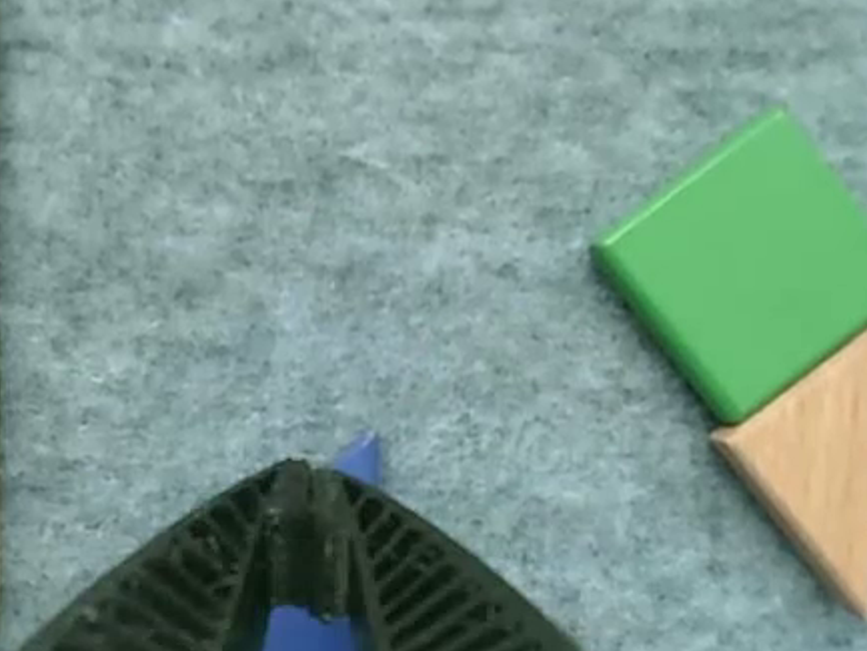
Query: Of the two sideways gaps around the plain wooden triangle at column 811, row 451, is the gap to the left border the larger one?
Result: yes
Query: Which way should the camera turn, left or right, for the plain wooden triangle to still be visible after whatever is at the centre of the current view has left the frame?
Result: right
